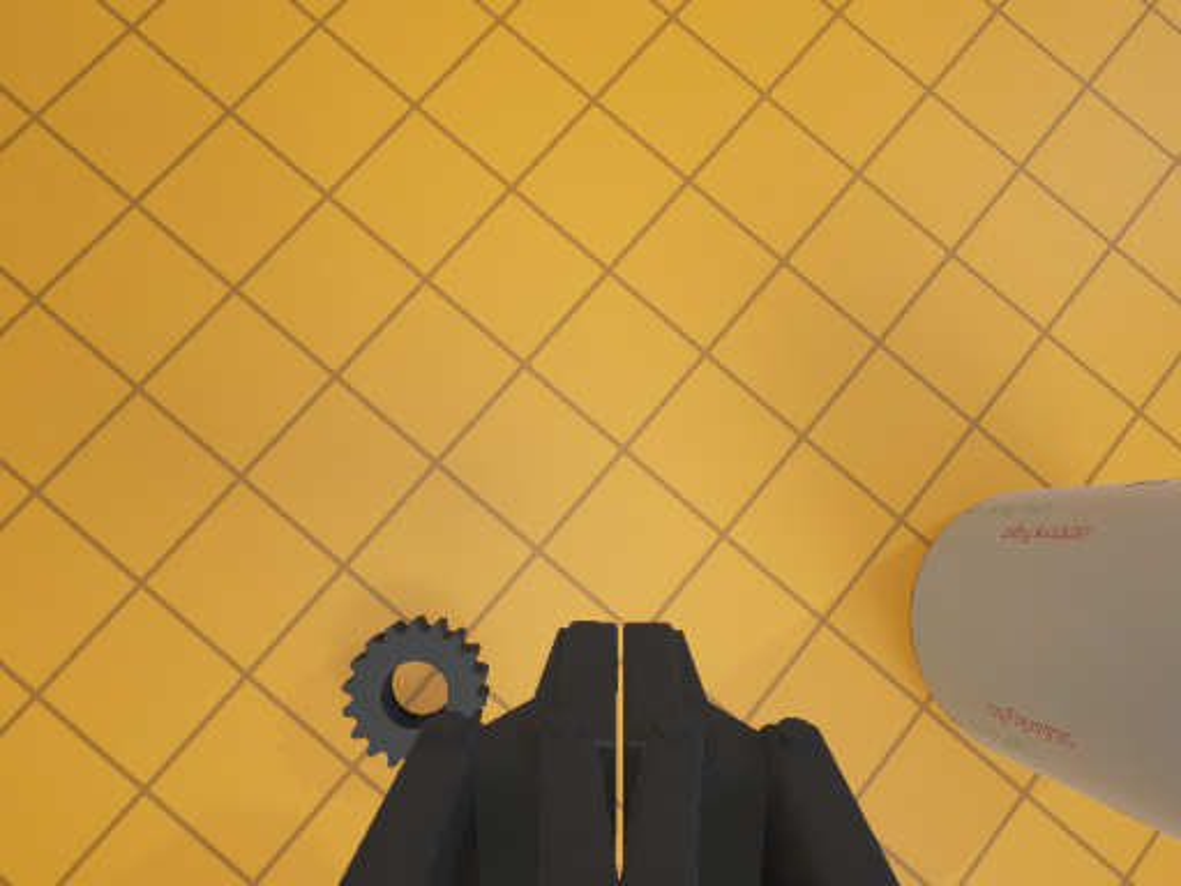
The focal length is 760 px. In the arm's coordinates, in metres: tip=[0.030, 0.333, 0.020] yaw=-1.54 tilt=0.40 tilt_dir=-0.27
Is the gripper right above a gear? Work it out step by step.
Gear: pixel (381, 700)
Where the gripper would land: (591, 635)
Error right in the image ~ -0.047 m
Error up in the image ~ -0.012 m
Image right, in the arm's axes = (cos(yaw), sin(yaw)) = (cos(-1.54), sin(-1.54)) = (0.031, -1.000)
Image up, in the arm's axes = (-sin(yaw), cos(yaw)) = (1.000, 0.031)
Move = error right * image right + error up * image up = -0.047 * (0.031, -1.000) + (-0.012) * (1.000, 0.031) = (-0.013, 0.047) m
Target = tip + move = (0.030, 0.333) + (-0.013, 0.047) = (0.017, 0.380) m
Length of the move = sqrt((-0.013)**2 + 0.047**2) = 0.049 m
Lined up (within 0.02 m)? 0.049 >= 0.02, so no
